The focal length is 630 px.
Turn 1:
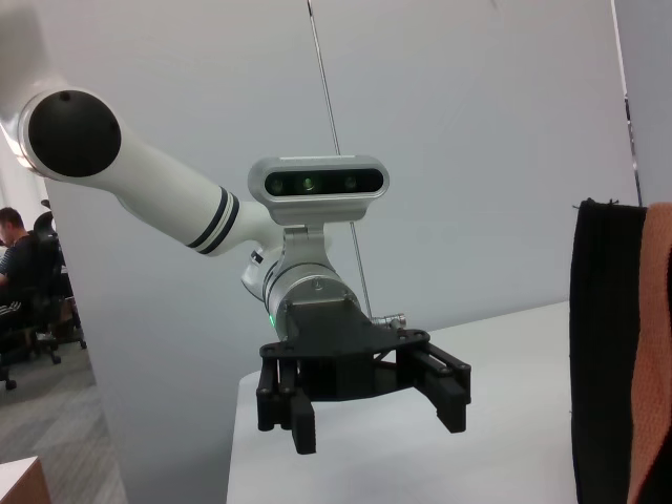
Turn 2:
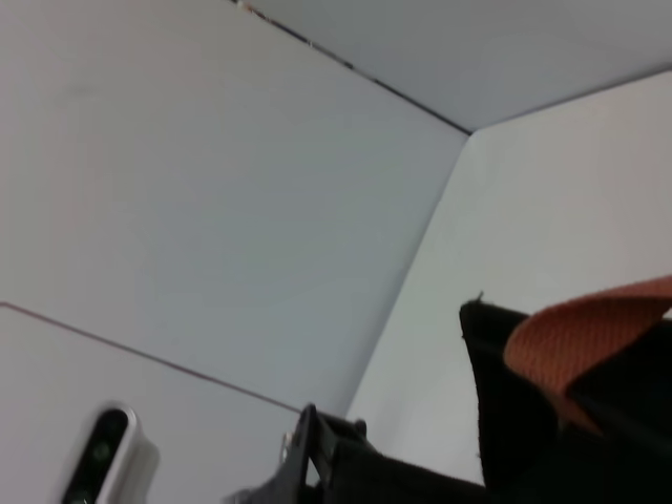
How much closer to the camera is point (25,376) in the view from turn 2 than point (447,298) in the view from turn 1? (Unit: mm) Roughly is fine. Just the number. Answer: 221
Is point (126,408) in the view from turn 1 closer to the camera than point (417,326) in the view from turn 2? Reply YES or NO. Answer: NO
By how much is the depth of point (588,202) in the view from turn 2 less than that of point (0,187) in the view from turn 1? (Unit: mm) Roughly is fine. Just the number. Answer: 4660
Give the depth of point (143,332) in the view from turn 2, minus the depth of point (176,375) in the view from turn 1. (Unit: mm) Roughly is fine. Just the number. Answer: -178
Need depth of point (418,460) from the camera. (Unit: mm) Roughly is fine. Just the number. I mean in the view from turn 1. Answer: 507
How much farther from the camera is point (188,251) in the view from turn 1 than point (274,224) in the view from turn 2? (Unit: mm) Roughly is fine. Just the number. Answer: 122
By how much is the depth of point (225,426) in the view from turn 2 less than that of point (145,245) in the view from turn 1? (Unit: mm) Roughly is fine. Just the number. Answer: 118
